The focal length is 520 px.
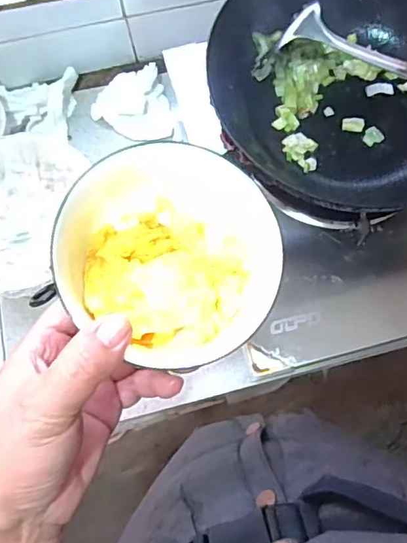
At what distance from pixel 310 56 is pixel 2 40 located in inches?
15.85

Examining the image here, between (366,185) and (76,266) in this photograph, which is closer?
(76,266)

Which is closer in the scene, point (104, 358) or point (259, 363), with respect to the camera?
point (104, 358)

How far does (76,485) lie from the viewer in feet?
0.99

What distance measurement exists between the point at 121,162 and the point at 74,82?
19.58 inches

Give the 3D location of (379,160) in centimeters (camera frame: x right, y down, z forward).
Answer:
(18.9, -11.9, 54.0)

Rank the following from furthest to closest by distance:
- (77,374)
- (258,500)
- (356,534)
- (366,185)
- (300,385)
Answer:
1. (300,385)
2. (366,185)
3. (258,500)
4. (356,534)
5. (77,374)

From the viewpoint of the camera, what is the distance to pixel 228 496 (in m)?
0.36

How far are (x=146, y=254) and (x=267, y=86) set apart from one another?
33.0 centimetres

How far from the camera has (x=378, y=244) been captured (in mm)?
584

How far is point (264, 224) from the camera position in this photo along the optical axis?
1.012 feet

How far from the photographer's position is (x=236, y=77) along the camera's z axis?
20.99 inches

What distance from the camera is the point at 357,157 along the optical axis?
0.54 meters

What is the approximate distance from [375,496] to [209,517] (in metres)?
0.11

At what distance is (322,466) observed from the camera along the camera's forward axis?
373mm

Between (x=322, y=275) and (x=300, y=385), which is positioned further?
(x=300, y=385)

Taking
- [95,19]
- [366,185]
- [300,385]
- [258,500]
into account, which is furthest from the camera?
[300,385]

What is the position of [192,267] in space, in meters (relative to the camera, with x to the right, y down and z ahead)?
(-0.006, -0.003, 0.312)

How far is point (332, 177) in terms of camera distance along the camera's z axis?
53.7 cm

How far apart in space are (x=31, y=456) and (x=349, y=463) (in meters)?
0.23

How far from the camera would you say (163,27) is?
27.85 inches

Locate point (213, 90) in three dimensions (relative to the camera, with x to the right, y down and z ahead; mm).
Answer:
(10, -173, 485)

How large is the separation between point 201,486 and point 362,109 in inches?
16.35
